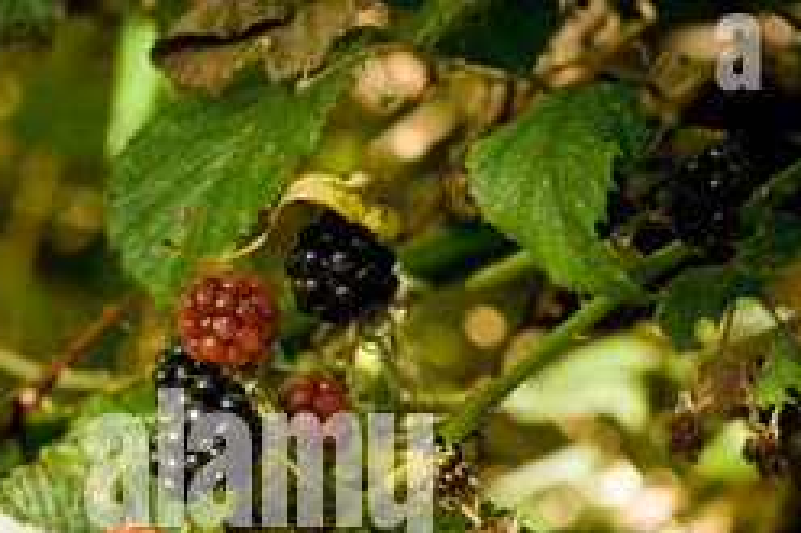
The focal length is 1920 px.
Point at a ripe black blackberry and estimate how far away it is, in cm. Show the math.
Pixel: (195, 405)
Endpoints: (179, 499), (201, 363)
Span in the image = √((201 − 179)² + (499 − 363)²) = 138 px
Real span ≈ 2.1 cm
Distance = focal length × real span / span in the image = 1920 × 2.1 / 138 = 29.2 cm
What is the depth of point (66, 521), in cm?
33.3
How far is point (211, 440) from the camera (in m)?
0.289
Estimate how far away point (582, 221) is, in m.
0.283
